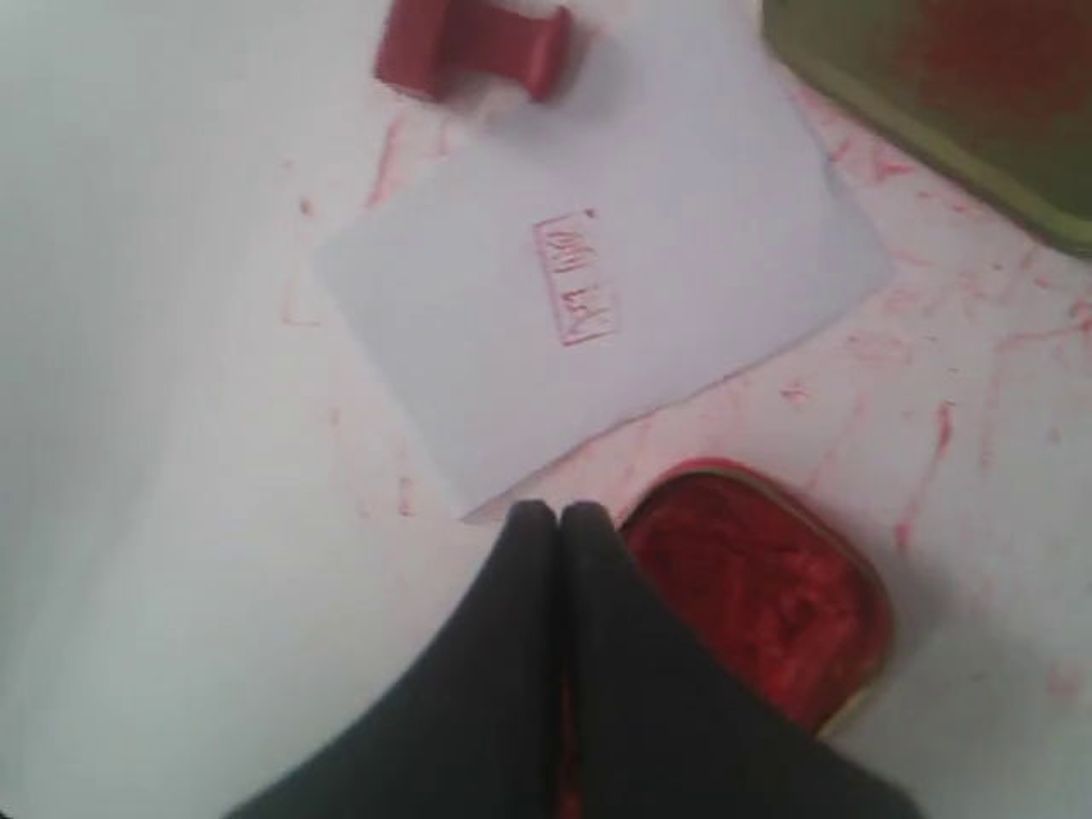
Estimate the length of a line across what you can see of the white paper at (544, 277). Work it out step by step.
Physical span: about 14.8 cm
Opposite edges: (384, 373), (801, 125)
Span in pixels = sqrt((801 - 384)^2 + (373 - 125)^2) = 485 px
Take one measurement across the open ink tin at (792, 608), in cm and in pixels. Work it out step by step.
Physical span: about 7.7 cm
Opposite edges: (651, 491), (873, 676)
Span in pixels = sqrt((873 - 651)^2 + (676 - 491)^2) = 289 px
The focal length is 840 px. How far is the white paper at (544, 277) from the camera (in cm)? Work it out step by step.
Distance = focal length * physical span / span in pixels = 840 * 14.8 / 485 = 25.6 cm
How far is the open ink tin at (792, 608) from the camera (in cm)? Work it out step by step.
Distance = focal length * physical span / span in pixels = 840 * 7.7 / 289 = 22.4 cm
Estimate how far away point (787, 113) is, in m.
0.242
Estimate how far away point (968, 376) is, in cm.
23.8
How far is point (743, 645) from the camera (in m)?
0.252
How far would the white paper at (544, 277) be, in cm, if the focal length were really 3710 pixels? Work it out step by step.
Distance = focal length * physical span / span in pixels = 3710 * 14.8 / 485 = 113.2 cm
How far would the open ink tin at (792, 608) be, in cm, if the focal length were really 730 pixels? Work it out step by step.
Distance = focal length * physical span / span in pixels = 730 * 7.7 / 289 = 19.4 cm
